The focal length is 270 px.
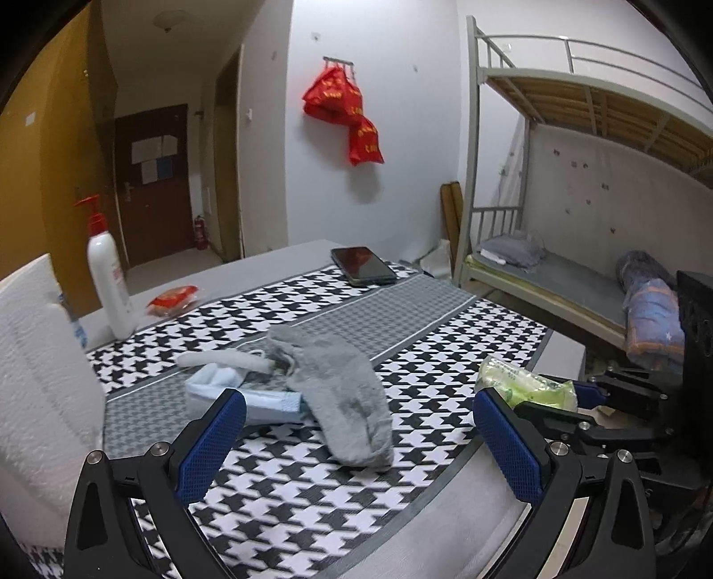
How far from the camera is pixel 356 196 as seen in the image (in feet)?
5.06

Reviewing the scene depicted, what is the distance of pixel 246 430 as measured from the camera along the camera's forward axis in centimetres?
19.1

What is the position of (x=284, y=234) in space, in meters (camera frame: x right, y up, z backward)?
(-0.398, 0.406, -1.403)

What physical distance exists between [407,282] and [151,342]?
0.39 metres

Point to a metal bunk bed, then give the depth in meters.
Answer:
(522, 167), 1.648 meters

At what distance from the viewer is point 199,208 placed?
307.6 centimetres

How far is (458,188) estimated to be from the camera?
209.3 cm

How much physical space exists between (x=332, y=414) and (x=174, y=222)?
3.86 m

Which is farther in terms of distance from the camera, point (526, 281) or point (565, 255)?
point (565, 255)

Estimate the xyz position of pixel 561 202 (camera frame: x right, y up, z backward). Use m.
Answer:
(1.512, 0.801, -1.513)

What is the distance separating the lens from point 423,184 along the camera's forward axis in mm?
1882

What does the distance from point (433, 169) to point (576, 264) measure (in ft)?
4.27

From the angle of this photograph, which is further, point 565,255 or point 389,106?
point 565,255

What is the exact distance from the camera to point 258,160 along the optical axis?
4.583 feet

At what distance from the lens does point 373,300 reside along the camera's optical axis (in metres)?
0.38

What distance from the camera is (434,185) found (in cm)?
195.6

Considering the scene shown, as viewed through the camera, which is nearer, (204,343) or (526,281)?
(204,343)

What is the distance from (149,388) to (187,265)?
3033 millimetres
